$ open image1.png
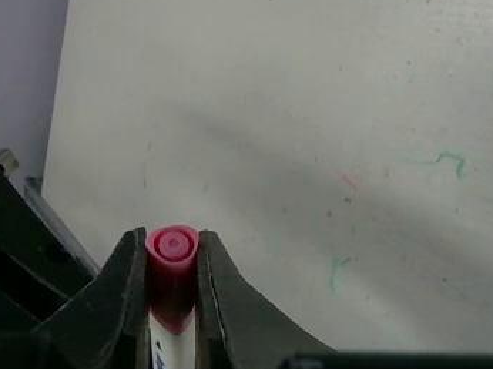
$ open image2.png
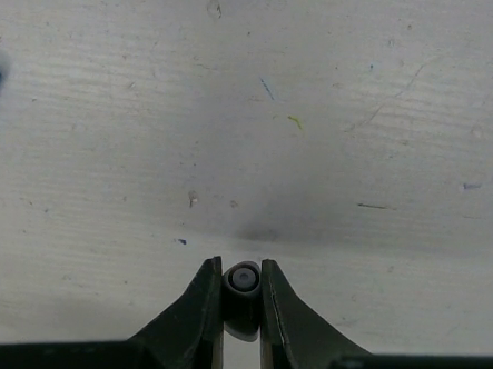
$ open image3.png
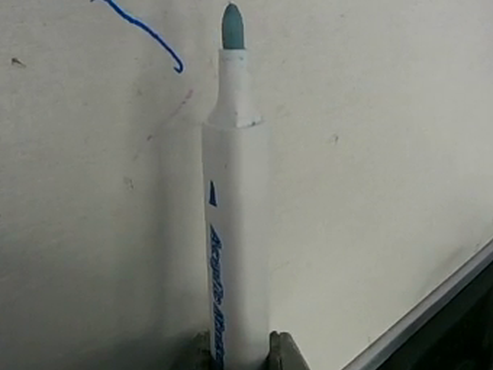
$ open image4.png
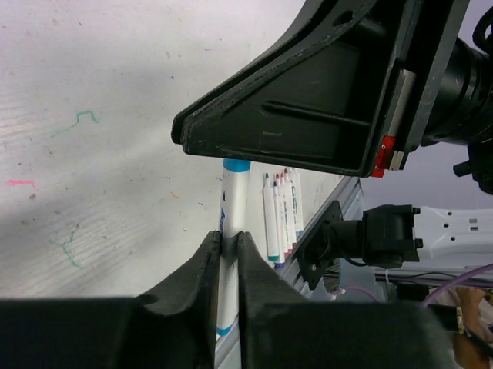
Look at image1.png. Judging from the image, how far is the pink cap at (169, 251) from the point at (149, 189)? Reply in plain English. The Euclidean distance from the pink cap at (169, 251) to the point at (149, 189) measures 0.375 meters.
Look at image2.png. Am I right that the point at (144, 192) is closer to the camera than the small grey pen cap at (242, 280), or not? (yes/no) No
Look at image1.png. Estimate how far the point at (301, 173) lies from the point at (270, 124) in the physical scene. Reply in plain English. The point at (301, 173) lies at a distance from the point at (270, 124) of about 0.042 meters.
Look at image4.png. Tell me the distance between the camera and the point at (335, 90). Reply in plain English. The scene depth at the point at (335, 90) is 0.134 meters.
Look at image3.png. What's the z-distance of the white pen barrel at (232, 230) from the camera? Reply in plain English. The white pen barrel at (232, 230) is at a depth of 0.105 meters.
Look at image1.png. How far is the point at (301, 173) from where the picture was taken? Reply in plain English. The photo places the point at (301, 173) at a depth of 0.347 meters.
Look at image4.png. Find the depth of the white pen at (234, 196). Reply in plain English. Looking through the camera, the white pen at (234, 196) is about 0.131 meters away.
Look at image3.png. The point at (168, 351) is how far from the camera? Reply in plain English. The point at (168, 351) appears at a camera distance of 0.140 meters.
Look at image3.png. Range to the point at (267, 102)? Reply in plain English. Measured from the camera, the point at (267, 102) is 0.142 meters away.
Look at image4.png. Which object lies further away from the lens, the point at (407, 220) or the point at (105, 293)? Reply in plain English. Of the point at (407, 220) and the point at (105, 293), the one farther from the camera is the point at (407, 220).
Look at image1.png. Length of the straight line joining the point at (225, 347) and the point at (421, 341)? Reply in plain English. The actual distance between the point at (225, 347) and the point at (421, 341) is close to 0.230 meters.
